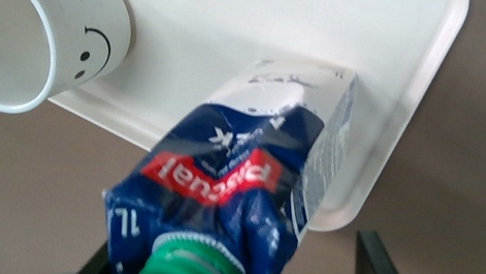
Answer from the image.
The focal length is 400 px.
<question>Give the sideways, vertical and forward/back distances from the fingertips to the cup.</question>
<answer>17.6 cm left, 9.1 cm up, 15.1 cm forward</answer>
